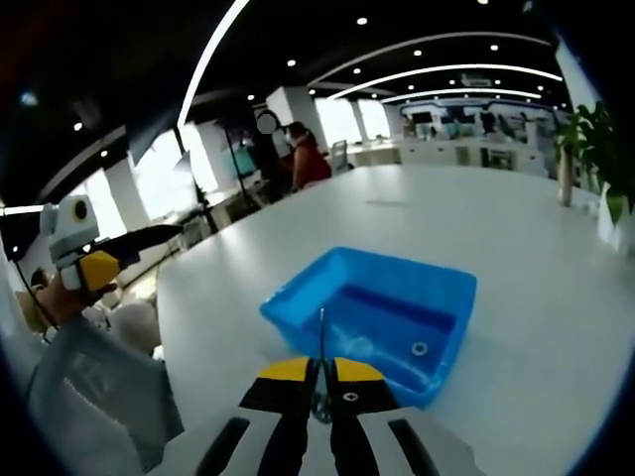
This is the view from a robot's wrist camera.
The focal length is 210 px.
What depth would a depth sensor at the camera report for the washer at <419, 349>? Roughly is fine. About 160 mm.
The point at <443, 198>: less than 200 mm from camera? No.
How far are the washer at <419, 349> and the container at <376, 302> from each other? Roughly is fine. About 78 mm.
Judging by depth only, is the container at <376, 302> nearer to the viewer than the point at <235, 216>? Yes.
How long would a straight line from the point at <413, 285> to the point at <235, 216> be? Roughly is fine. About 2831 mm.
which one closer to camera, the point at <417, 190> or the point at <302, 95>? The point at <417, 190>.
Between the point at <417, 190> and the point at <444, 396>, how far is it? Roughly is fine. About 555 mm.
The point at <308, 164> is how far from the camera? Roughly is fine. About 1704 mm.
